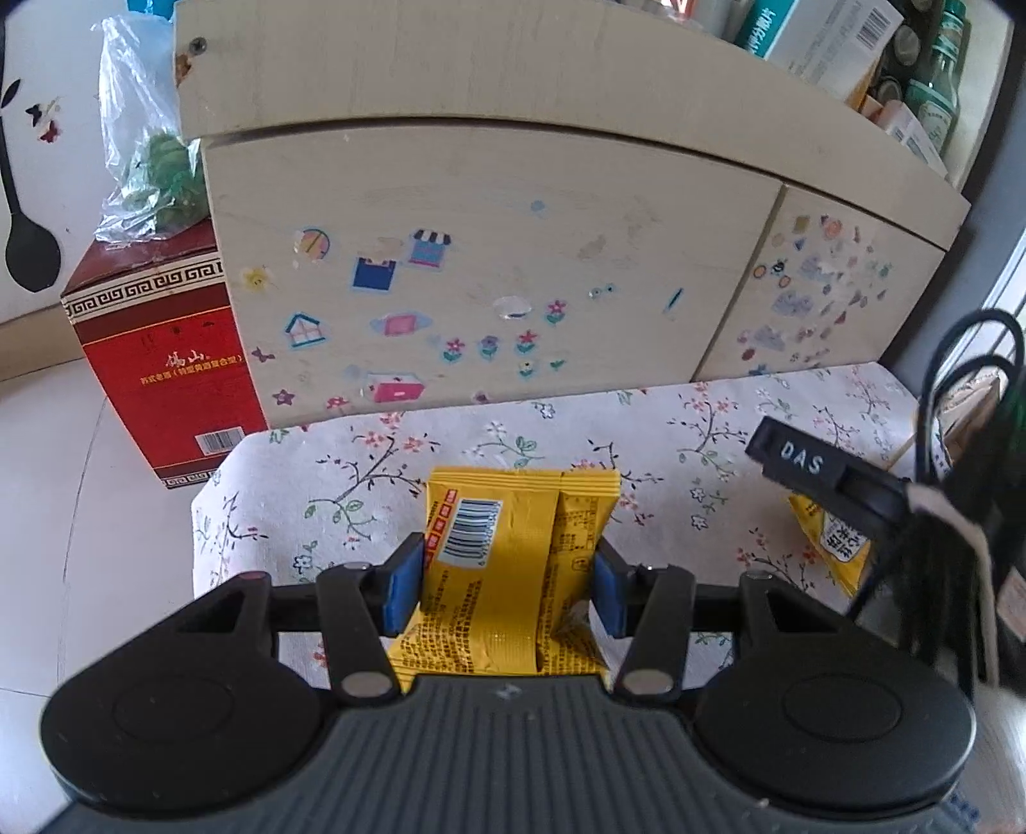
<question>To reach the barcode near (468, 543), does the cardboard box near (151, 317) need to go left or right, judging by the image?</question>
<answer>right</answer>
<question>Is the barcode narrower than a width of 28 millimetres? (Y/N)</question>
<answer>Y.</answer>
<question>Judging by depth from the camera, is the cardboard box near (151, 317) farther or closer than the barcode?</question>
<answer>farther</answer>
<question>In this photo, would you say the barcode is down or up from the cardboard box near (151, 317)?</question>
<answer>down</answer>
